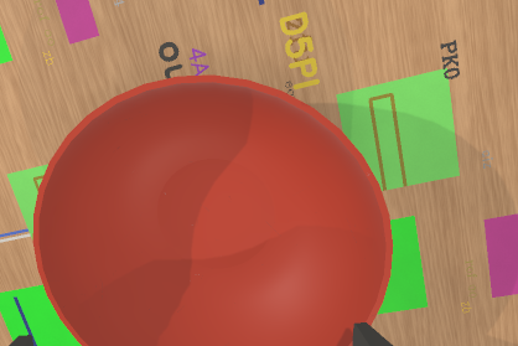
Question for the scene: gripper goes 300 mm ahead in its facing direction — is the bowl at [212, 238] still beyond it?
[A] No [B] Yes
A

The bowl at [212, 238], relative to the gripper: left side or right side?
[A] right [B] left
A

